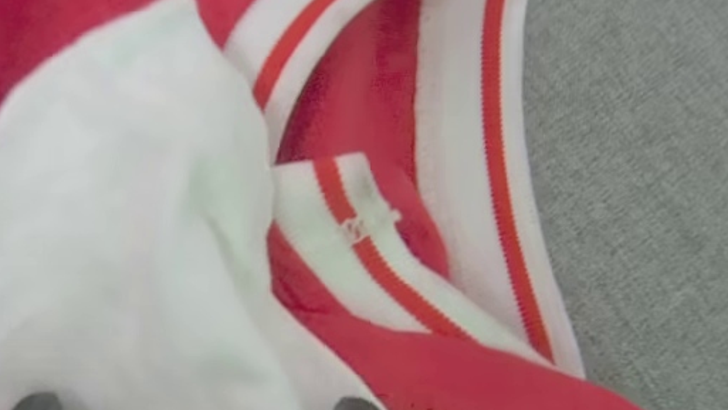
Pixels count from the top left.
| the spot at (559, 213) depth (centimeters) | 17 |
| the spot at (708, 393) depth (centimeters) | 17 |
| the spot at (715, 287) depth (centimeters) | 18 |
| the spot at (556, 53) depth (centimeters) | 19 |
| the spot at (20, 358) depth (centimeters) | 9 |
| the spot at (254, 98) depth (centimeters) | 12 |
